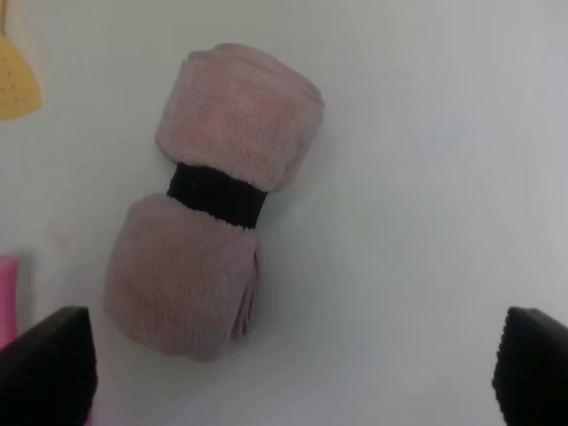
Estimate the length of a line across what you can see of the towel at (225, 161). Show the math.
Actual size ≈ 17.2 cm
Edge pixels: (160, 351), (263, 52)
Size in pixels = √((263 - 160)² + (351 - 52)²) = 316 px
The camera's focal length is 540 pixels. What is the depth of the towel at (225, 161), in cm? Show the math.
Distance = focal length × actual size / size in pixels = 540 × 17.2 / 316 = 29.4 cm
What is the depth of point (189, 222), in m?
0.293
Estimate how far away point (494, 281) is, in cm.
32.2
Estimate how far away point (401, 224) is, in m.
0.336
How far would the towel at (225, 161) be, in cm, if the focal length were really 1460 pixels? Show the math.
Distance = focal length × actual size / size in pixels = 1460 × 17.2 / 316 = 79.5 cm
